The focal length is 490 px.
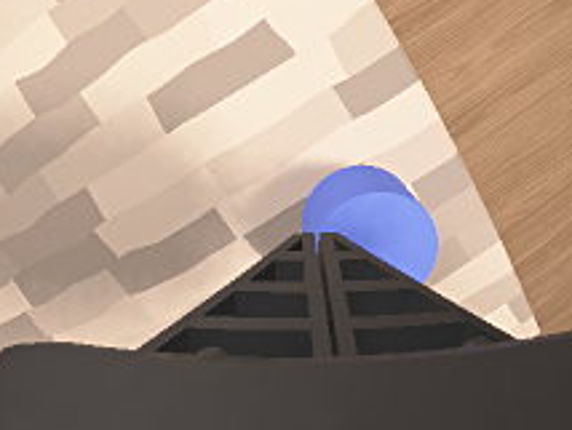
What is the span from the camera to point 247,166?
0.154 meters

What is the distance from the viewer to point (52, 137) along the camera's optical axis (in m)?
0.148

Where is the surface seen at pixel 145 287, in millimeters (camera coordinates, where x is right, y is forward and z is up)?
(-50, 170, -27)

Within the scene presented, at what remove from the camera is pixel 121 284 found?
170 millimetres

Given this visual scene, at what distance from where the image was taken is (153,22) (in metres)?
0.136

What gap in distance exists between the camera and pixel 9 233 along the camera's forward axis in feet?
0.528

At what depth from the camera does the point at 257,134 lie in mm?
150

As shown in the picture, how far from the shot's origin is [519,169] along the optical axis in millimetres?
934

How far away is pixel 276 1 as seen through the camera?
0.135 m
